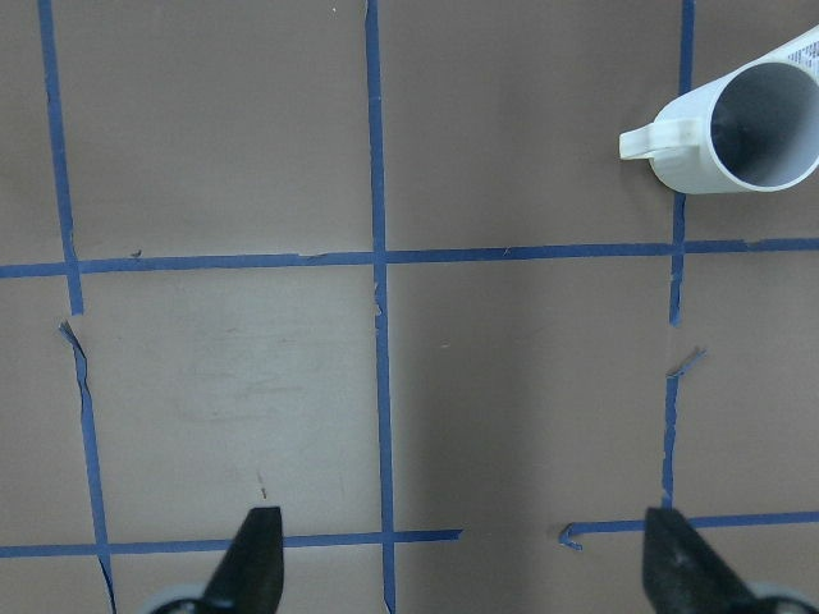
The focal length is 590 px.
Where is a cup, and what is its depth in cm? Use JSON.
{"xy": [740, 133], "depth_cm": 45.5}
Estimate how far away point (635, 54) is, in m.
0.456
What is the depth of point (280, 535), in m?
0.146
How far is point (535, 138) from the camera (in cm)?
46.3
